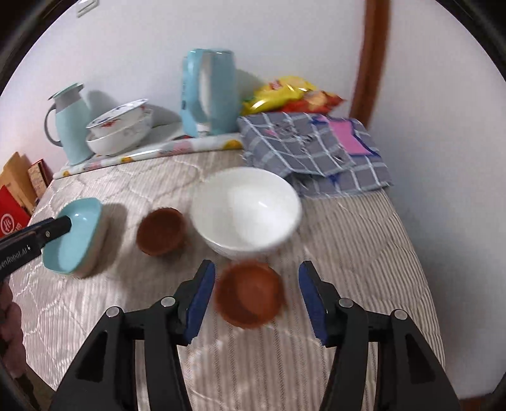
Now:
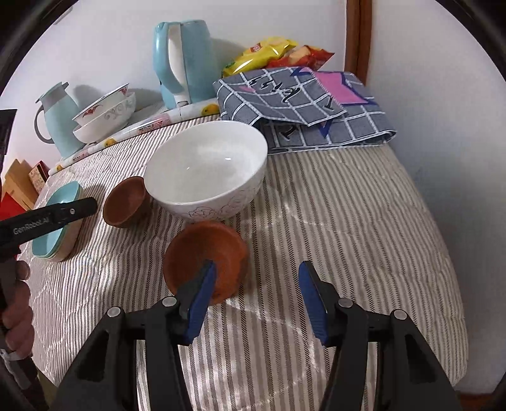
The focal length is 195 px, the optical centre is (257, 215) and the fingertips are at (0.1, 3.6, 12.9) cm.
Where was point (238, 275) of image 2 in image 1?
[273, 308]
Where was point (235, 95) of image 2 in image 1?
[264, 142]
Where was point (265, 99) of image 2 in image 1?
[288, 147]
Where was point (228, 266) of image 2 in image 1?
[265, 299]
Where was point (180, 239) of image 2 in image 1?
[224, 277]
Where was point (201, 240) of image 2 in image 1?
[243, 278]
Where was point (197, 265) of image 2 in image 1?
[239, 299]
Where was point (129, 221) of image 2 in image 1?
[169, 253]
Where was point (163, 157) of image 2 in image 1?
[205, 197]
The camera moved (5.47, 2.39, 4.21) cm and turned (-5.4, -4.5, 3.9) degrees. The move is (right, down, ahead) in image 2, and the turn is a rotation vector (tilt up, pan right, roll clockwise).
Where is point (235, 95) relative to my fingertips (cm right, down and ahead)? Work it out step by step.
In image 1: (264, 142)
Lens distortion: too large to triangulate
Estimated depth: about 23.4 cm
Right of the camera: about -3.0 cm
Down from the camera: about -16.7 cm
Offset = (right, down, depth) - fingertips = (-3.0, -16.7, 23.4) - (0.1, 3.6, 12.9) = (-3.1, -20.3, 10.5) cm
Between the fingers? no
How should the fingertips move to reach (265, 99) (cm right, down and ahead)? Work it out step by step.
In image 1: (288, 147)
Lens distortion: large, but it has little effect on this depth
Corrected for the turn = (288, 147) rotated by (5.4, 4.5, -3.9) degrees = (300, 122)
Shift in x = 300 - 265 = 35 px
Pixels from centre = 300 - 257 = 43 px
Depth = (focal length * move right - pixels from centre * move ahead) / shift = (195 * 5.47 - 43 * 4.21) / 35 = (1066.65 - 181.03) / 35 = 885.62 / 35 = 25.3 cm
Right of the camera: about 1.3 cm
Down from the camera: about -17.2 cm
Offset = (right, down, depth) - fingertips = (1.3, -17.2, 25.3) - (0.1, 3.6, 12.9) = (1.2, -20.8, 12.4) cm
Between the fingers? no
